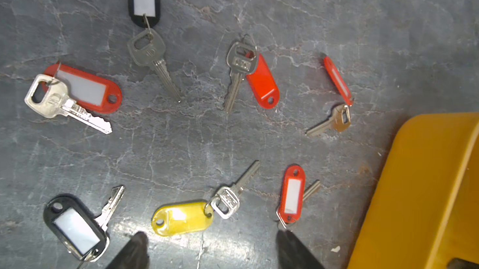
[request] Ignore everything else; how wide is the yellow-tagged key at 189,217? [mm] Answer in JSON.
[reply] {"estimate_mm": 22}
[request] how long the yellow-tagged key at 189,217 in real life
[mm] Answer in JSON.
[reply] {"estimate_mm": 48}
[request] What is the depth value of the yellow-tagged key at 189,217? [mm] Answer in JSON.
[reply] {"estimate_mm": 174}
